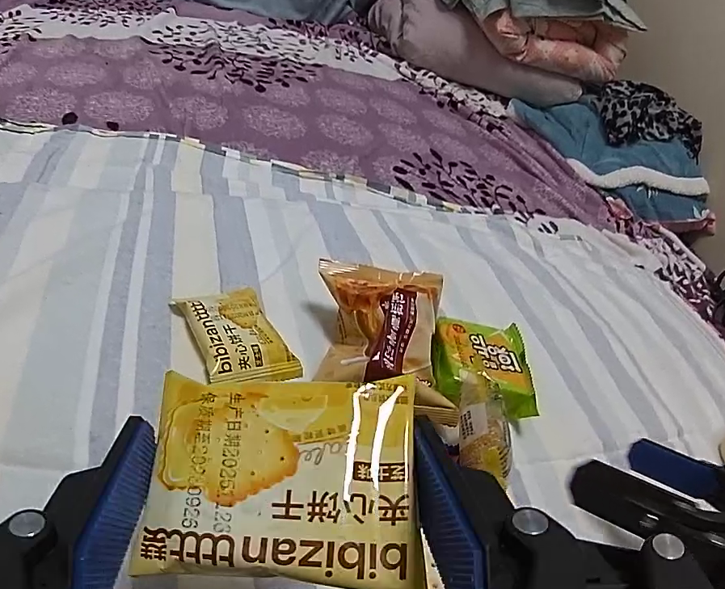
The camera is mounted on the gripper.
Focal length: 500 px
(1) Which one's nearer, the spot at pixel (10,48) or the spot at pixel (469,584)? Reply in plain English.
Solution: The spot at pixel (469,584) is in front.
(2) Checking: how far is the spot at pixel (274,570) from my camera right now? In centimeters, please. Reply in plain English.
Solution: Estimated at 8.7 cm.
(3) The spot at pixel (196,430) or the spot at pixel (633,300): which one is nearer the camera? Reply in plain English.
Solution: The nearer one is the spot at pixel (196,430).
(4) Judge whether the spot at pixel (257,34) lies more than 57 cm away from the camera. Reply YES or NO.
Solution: YES
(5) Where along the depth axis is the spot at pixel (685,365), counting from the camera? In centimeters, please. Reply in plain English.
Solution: Estimated at 45.2 cm.
